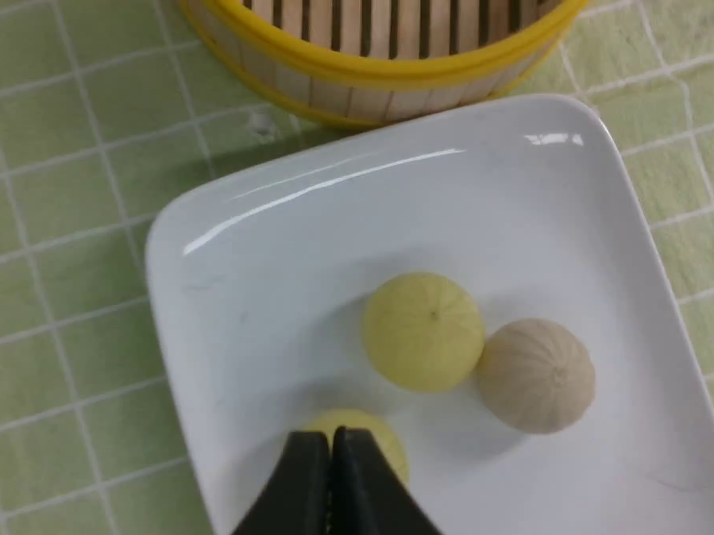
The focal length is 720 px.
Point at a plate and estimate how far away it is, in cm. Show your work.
Pixel: (480, 193)
Edges: (188, 445), (676, 308)
Span in pixels = √((676 − 188)² + (445 − 308)²) = 507 px
Actual span ≈ 23.8 cm
Distance = focal length × actual span / span in pixels = 720 × 23.8 / 507 = 33.8 cm
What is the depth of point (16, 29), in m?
0.361
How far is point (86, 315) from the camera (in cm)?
34.9
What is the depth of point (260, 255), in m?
0.348
